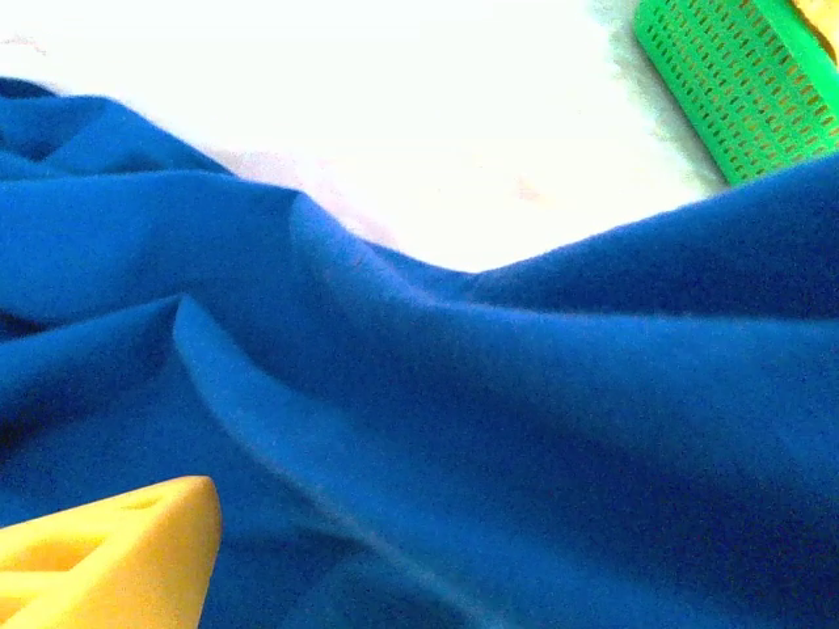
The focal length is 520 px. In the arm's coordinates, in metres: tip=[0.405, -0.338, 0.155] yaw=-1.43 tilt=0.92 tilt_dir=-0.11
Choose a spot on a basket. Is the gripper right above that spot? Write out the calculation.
Basket: pixel (753, 77)
Going straight down, the gripper lands at: (328, 524)
Gap right in the image ≈ 0.232 m
Gap up in the image ≈ 0.255 m
Image right, in the arm's axes = (cos(yaw), sin(yaw)) = (cos(-1.43), sin(-1.43)) = (0.140, -0.990)
Image up, in the arm's axes = (-sin(yaw), cos(yaw)) = (0.990, 0.140)
Move = gap right * image right + gap up * image up = 0.232 * (0.140, -0.990) + 0.255 * (0.990, 0.140) = (0.285, -0.194) m
Goal = tip + move = (0.405, -0.338) + (0.285, -0.194) = (0.690, -0.532) m
Distance to move = sqrt(0.285^2 + (-0.194)^2) = 0.345 m
Lined up (within 0.02 m)? 0.345 >= 0.02, so no
